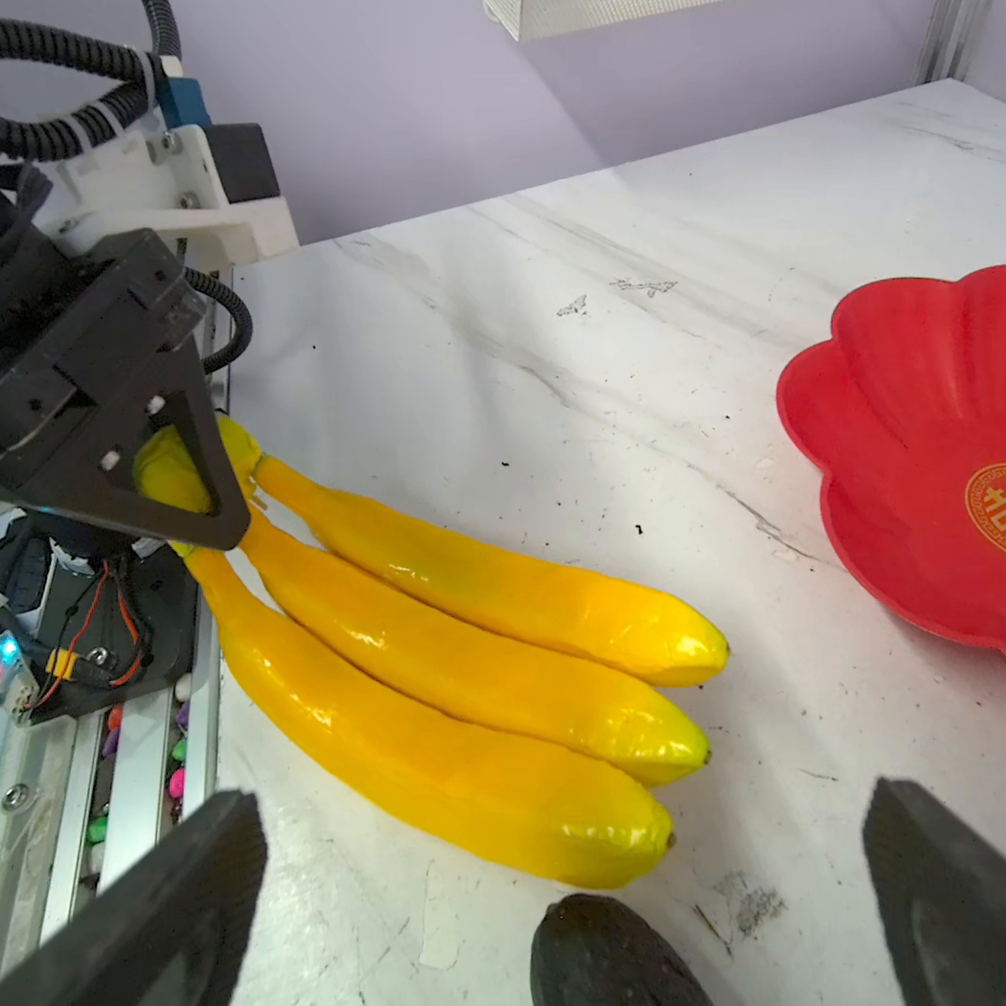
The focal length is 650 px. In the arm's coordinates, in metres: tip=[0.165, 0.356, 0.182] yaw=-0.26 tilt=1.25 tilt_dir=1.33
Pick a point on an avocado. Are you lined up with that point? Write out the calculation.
Avocado: at (613, 988)
Spot straight below the gripper: (582, 968)
Offset right in the picture ≈ 0.008 m
Offset up in the picture ≈ -0.004 m
Picture right, in the arm's axes = (cos(yaw), sin(yaw)) = (cos(-0.26), sin(-0.26)) = (0.966, -0.257)
Picture up, in the arm's axes = (-sin(yaw), cos(yaw)) = (0.257, 0.966)
Move = offset right × picture right + offset up × picture up = 0.008 × (0.966, -0.257) + (-0.004) × (0.257, 0.966) = (0.007, -0.006) m
Goal = tip + move = (0.165, 0.356) + (0.007, -0.006) = (0.172, 0.350) m
Length of the move = √(0.007² + (-0.006)²) = 0.009 m
Lined up (within 0.02 m)? 0.009 < 0.02, so yes
